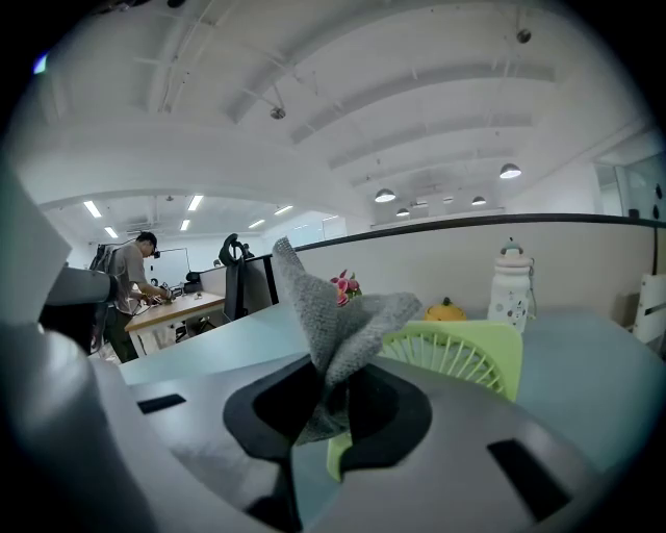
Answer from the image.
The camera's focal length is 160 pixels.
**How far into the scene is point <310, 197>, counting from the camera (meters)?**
3.459 meters

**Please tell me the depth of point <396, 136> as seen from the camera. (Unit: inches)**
115.9 inches

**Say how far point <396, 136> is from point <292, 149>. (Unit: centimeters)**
249.1 centimeters

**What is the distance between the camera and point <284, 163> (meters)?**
2.800 meters

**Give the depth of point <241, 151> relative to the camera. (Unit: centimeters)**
203.2 centimeters

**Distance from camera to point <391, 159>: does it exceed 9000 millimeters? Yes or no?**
no

